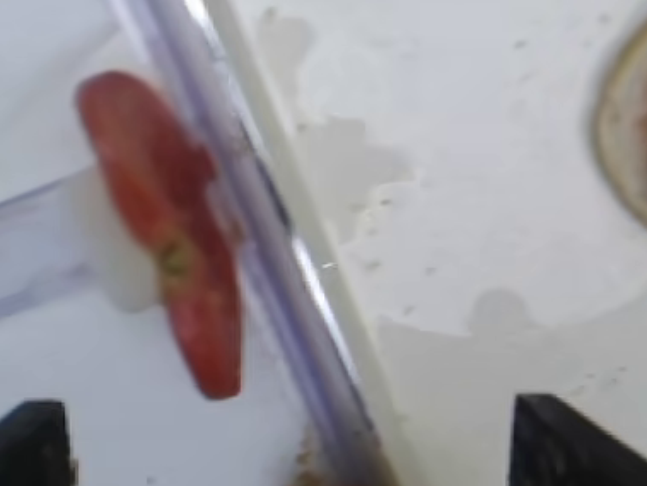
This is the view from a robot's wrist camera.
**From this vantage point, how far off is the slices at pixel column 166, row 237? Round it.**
Looks like 21 centimeters.

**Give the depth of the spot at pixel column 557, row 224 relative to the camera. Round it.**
Somewhere near 27 centimeters.

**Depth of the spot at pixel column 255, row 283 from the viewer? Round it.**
The depth is 27 centimeters.

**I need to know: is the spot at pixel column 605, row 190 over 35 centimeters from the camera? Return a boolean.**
False

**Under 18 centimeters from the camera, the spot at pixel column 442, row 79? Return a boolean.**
False

